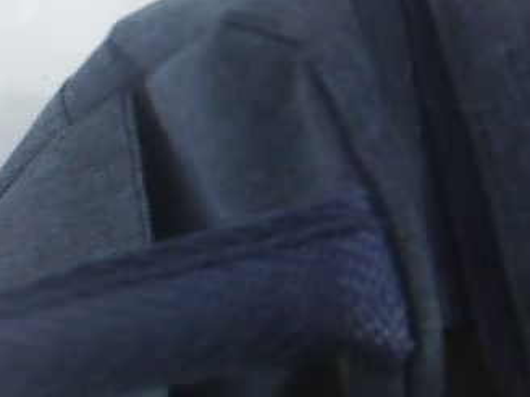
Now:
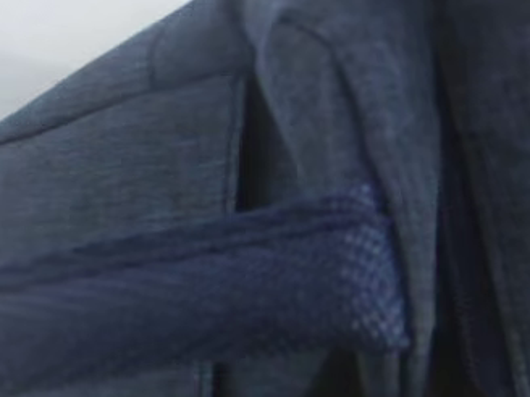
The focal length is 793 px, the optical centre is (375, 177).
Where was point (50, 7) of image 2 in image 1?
[60, 52]
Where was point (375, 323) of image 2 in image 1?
moved
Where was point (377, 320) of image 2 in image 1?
moved
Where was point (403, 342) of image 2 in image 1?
moved
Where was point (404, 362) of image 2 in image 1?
on the gripper
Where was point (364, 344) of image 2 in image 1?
on the gripper
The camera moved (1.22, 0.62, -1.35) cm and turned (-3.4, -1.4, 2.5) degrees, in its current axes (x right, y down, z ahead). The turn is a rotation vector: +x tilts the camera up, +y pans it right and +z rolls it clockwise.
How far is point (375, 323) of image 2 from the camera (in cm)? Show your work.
Match in image 1: it moved, so can't triangulate
Depth by eye ≈ 9.7 cm
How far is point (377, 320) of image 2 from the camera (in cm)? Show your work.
Match in image 1: it moved, so can't triangulate
Depth by eye ≈ 9.7 cm
